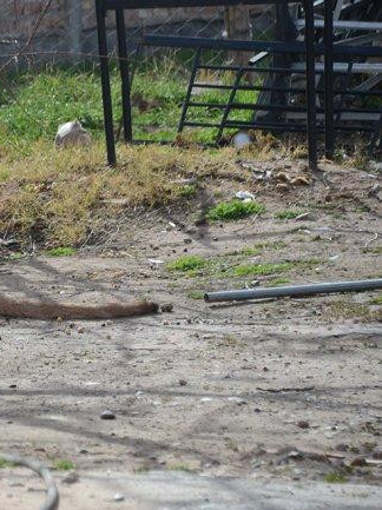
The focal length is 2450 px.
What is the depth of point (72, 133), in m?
23.891
